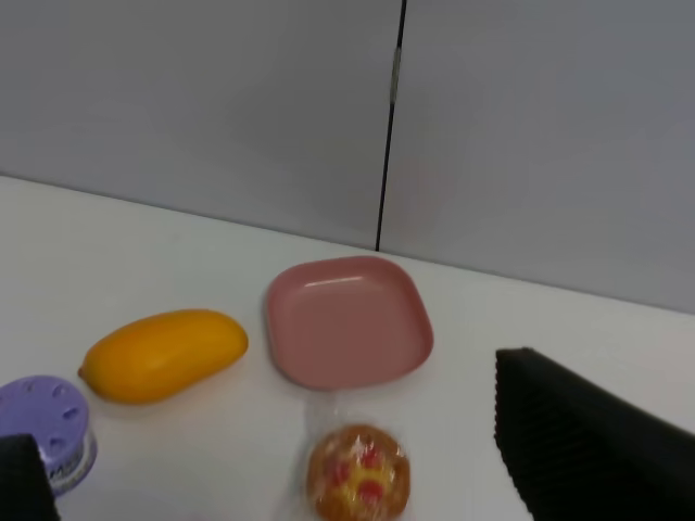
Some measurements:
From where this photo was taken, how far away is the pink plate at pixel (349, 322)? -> 54.6 cm
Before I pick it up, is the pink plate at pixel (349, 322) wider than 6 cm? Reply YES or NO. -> YES
